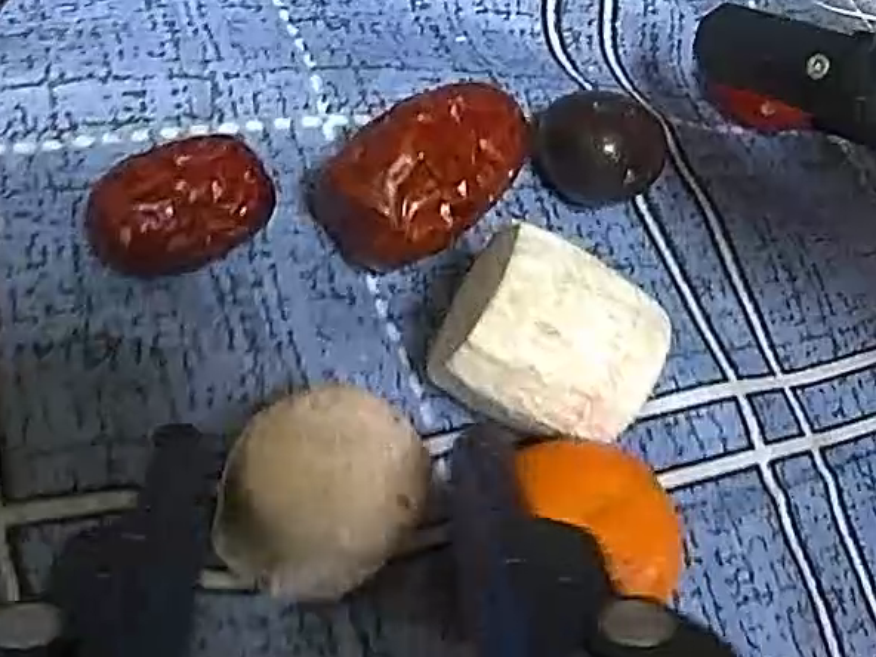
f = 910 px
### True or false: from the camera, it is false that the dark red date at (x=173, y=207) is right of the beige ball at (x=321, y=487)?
true

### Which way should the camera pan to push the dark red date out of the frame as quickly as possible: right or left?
right

